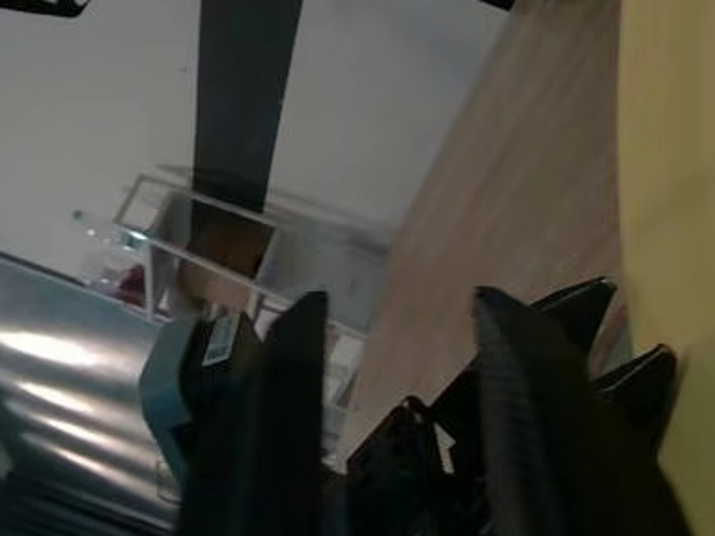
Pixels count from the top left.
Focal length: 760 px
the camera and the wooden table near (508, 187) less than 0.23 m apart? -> No.
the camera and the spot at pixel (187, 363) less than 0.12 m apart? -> No.
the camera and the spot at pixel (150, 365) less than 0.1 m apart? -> No.
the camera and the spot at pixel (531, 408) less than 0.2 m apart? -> Yes.
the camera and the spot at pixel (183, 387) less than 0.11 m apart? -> No.
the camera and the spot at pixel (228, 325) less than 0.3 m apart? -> Yes.
